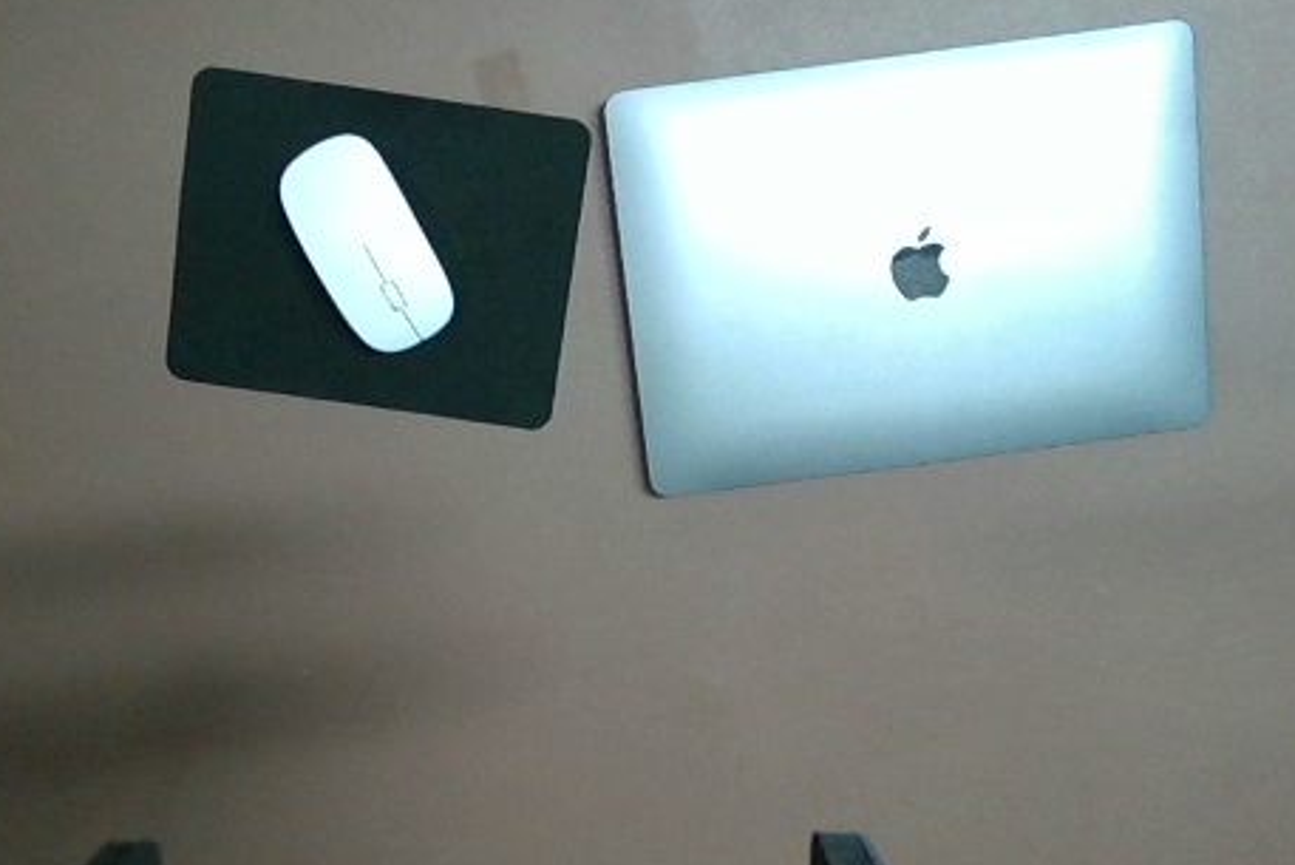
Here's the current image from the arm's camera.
Q: Quick check: width of the silver-grey laptop, in centimetres?
A: 21.1 centimeters
Q: Tell me the actual length of the silver-grey laptop. (in centimetres)
A: 30.1 centimeters
